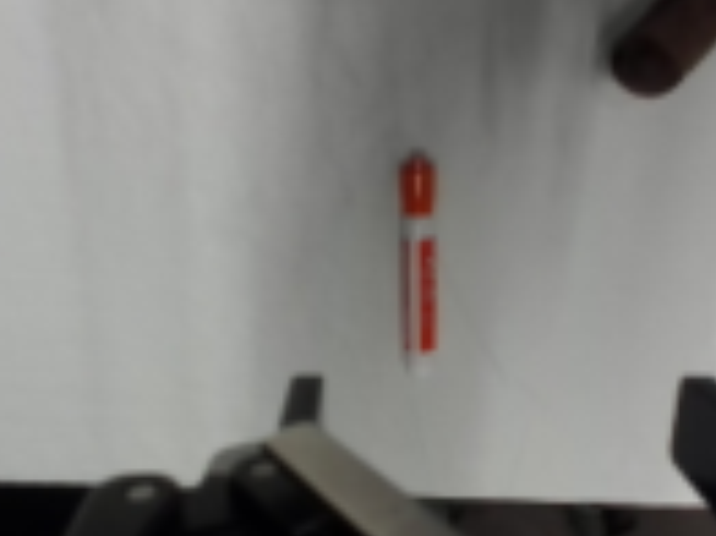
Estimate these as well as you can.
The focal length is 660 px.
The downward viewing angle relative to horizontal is 72°.
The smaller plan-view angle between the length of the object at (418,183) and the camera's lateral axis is 88°.
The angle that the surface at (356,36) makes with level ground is 0°.
